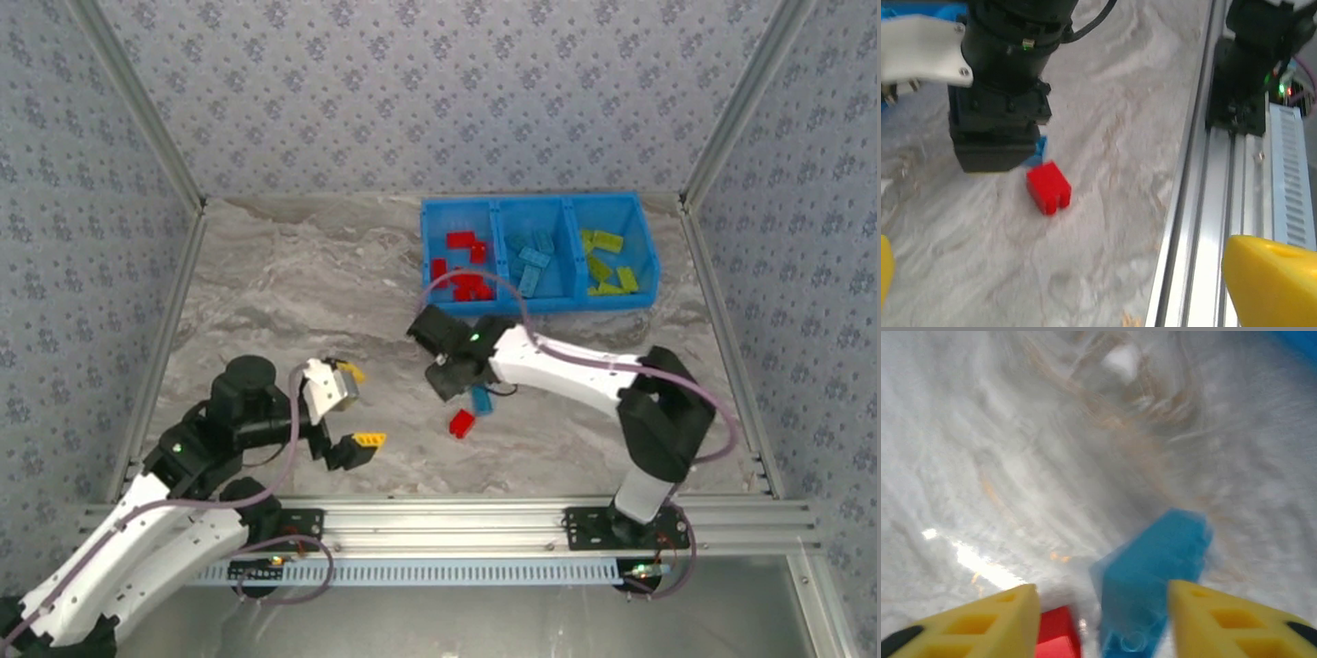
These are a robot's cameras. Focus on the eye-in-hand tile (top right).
On which side, left or right, of the fingers is the aluminium rail at (1217,206)?
right
How far are the pincers' tips from the loose red lego at (1048,188), in centimeters? Just the number.
23.4
Along the approach axis only, how far from the fingertips to the aluminium rail at (1217,206), in centimeters? Just the number.
21.7
